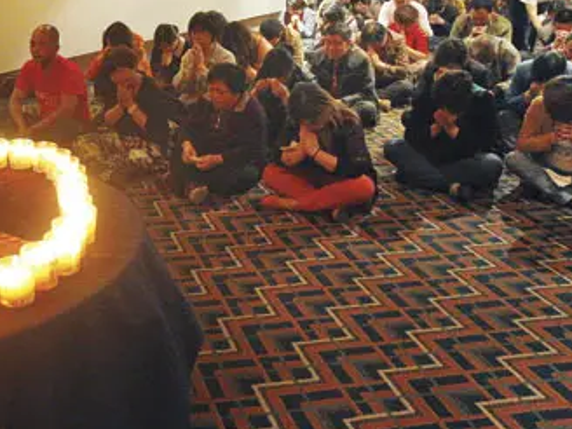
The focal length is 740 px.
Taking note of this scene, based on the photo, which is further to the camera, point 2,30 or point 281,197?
point 2,30

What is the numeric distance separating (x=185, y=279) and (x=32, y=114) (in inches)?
75.6

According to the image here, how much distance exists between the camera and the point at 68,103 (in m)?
4.50

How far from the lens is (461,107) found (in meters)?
4.52

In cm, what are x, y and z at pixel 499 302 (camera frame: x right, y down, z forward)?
(94, 38, 341)

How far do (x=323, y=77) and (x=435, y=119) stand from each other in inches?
53.3

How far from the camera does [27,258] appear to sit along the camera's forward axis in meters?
1.76

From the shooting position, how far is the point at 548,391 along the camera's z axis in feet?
9.16

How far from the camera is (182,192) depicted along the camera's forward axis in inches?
174

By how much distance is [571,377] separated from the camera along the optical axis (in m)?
2.89

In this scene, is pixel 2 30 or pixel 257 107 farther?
pixel 2 30

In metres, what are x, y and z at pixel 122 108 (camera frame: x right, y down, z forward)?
(-1.04, -0.67, 4.63)

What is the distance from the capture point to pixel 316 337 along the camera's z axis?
3.05 meters

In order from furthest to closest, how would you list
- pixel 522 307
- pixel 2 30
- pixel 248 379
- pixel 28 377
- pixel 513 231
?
pixel 2 30 → pixel 513 231 → pixel 522 307 → pixel 248 379 → pixel 28 377

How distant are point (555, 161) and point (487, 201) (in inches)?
18.1

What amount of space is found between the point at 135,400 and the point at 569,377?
1.76m

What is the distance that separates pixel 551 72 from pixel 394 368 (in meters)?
2.65

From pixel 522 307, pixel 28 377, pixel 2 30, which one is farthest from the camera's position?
pixel 2 30

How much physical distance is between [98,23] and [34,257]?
6620 mm

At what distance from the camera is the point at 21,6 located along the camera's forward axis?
22.4 ft

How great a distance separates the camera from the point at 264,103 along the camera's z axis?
490 cm

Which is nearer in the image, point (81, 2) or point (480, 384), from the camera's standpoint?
point (480, 384)

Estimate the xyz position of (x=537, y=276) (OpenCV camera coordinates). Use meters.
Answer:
(1.19, 0.29, 3.68)
